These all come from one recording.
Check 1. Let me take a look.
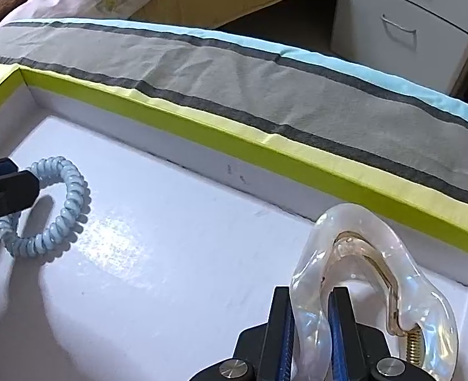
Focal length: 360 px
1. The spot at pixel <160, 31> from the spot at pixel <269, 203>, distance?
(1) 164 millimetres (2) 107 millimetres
1
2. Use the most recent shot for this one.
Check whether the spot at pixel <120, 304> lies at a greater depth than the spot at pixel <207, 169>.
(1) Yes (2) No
2
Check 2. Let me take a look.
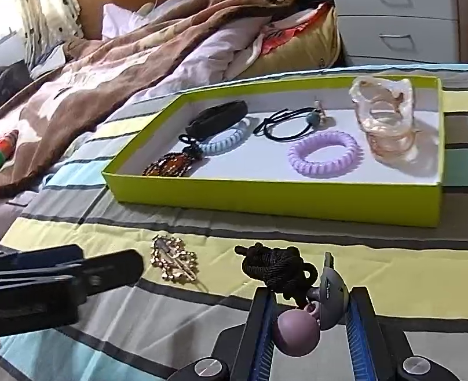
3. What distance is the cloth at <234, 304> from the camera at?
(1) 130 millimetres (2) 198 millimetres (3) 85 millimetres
2
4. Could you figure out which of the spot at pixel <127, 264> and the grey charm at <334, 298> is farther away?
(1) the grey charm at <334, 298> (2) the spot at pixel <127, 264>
2
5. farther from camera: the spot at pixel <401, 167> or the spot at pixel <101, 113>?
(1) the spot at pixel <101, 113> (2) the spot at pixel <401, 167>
1
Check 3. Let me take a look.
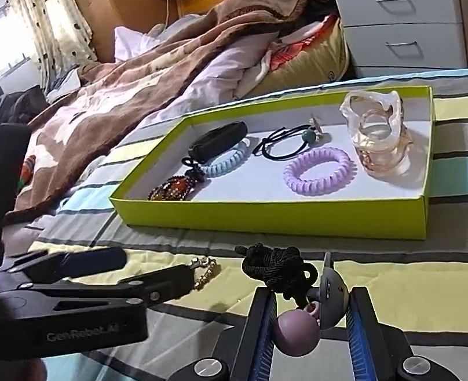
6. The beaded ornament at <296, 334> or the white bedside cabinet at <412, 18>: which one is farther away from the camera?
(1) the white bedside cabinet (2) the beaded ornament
1
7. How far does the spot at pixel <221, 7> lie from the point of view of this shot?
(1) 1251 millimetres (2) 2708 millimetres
1
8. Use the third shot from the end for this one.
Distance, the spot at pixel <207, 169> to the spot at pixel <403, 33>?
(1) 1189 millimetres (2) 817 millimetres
2
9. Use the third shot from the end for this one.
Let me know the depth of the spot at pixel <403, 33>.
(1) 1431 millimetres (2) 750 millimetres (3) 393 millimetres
2
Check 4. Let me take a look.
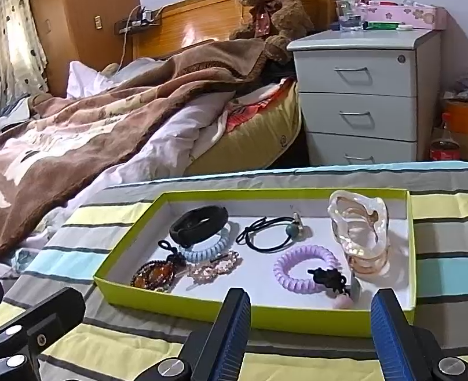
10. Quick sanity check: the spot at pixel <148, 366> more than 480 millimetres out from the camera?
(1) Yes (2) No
2
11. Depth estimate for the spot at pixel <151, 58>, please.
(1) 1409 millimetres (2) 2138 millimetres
2
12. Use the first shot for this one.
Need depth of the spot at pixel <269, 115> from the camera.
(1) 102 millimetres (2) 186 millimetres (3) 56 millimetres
2
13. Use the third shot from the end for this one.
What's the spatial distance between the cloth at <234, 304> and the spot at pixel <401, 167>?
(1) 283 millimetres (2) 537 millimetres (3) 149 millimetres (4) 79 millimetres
3
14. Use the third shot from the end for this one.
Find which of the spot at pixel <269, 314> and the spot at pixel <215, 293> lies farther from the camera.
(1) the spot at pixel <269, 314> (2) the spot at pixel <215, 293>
2
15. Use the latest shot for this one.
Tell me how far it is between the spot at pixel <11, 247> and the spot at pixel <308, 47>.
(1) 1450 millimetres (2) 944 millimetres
2
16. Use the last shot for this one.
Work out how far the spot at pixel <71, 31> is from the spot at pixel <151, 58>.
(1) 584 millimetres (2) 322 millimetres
1
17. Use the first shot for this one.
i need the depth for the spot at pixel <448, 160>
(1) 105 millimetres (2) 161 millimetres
2
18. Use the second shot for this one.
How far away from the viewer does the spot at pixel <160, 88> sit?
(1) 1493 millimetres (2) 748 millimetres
2
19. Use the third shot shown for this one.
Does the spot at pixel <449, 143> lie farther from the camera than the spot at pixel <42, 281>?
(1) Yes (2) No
1
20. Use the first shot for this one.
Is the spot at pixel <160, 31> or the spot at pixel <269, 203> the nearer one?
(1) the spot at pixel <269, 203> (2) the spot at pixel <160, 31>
1
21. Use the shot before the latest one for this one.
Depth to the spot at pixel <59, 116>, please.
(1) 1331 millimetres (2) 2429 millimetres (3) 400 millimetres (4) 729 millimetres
1
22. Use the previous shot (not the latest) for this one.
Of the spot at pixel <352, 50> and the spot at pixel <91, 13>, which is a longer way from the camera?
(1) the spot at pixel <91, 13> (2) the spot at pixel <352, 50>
1
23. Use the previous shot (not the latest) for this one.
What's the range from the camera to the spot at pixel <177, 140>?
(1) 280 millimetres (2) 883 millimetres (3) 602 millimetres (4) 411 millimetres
4
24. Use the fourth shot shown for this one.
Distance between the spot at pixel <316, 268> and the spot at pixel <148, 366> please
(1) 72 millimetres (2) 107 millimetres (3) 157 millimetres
3
